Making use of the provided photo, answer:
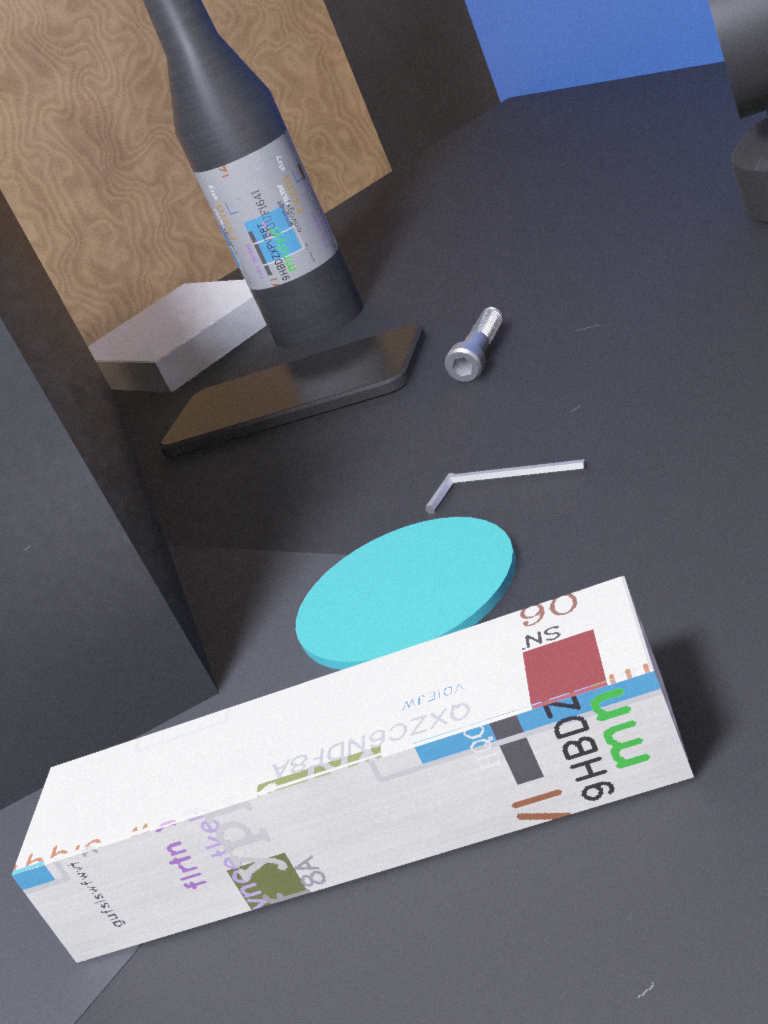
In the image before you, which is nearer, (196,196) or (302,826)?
(302,826)

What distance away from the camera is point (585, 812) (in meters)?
0.331

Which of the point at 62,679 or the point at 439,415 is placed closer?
the point at 62,679

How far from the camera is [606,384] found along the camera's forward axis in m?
0.544

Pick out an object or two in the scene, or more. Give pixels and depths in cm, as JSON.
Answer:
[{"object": "bolt", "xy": [474, 348], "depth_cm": 59.8}, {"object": "phone", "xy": [296, 391], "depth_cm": 66.6}]

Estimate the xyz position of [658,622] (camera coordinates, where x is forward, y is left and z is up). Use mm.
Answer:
(388, -85, -34)

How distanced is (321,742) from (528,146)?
70.5 centimetres

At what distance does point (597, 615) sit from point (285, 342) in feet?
1.504

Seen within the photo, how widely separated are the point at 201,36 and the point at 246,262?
0.414ft

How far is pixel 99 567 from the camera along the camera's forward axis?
0.424 meters

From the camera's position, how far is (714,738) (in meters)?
0.336

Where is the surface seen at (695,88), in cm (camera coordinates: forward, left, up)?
(89.5, -22.3, 30.3)

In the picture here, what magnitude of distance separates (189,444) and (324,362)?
8.7cm

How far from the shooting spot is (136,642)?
1.436 feet

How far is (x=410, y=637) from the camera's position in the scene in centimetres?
42.8

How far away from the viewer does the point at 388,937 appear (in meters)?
0.321

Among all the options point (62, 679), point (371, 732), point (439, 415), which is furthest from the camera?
point (439, 415)

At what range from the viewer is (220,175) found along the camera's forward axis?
2.318 ft
